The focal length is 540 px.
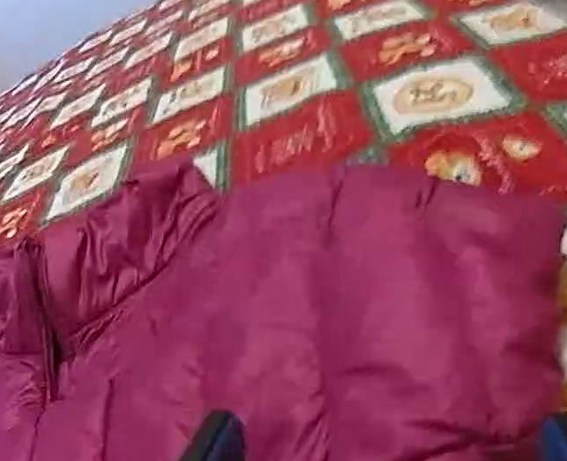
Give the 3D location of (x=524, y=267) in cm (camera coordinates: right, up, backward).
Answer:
(7.6, -1.1, -16.0)

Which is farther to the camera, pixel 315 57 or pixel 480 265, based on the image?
pixel 315 57

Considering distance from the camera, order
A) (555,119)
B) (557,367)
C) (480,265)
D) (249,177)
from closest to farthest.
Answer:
(557,367)
(480,265)
(555,119)
(249,177)

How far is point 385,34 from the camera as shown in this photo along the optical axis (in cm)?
44.3

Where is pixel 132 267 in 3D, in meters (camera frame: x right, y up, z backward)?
(-0.081, -0.018, -0.282)

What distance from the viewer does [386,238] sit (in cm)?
19.7

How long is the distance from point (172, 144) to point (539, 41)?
29.4 centimetres

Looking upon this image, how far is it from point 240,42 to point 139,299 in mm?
405

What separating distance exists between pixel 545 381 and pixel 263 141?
0.891 ft

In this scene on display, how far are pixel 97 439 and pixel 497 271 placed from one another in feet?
0.579

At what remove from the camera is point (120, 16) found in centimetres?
192.9

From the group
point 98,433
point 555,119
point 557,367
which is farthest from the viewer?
point 555,119

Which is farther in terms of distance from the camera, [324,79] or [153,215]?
[324,79]

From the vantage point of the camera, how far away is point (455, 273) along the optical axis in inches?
6.86

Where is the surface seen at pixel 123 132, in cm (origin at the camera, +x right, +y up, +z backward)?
(-15.9, 9.6, -51.5)

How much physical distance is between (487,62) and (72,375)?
0.322 m

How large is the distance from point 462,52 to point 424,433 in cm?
30.7

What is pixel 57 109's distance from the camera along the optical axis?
0.748 metres

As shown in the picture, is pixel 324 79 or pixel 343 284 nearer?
pixel 343 284

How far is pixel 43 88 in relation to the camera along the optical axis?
96.7 centimetres

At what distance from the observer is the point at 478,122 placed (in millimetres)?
290

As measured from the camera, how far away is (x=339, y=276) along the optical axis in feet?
0.652

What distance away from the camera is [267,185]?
0.284m
